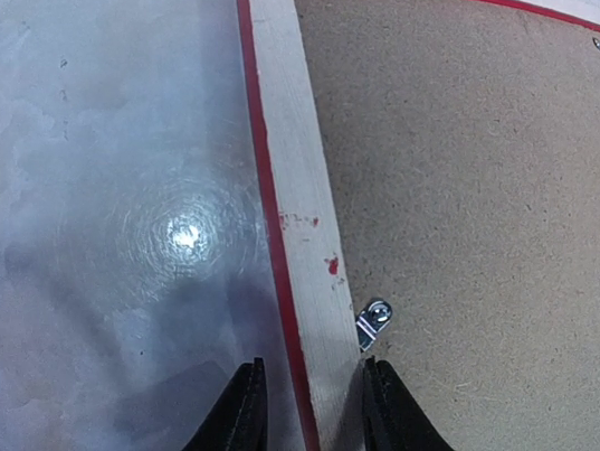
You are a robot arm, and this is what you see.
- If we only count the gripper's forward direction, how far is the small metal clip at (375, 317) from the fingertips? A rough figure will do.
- 2 centimeters or so.
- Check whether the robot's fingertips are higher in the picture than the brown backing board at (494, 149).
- No.
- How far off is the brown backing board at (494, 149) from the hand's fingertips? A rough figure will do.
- I estimate 10 centimeters.
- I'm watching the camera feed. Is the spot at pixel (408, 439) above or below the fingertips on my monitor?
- The spot at pixel (408, 439) appears below the fingertips in the photo.
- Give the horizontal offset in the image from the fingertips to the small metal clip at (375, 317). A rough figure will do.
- About 2 centimeters right.
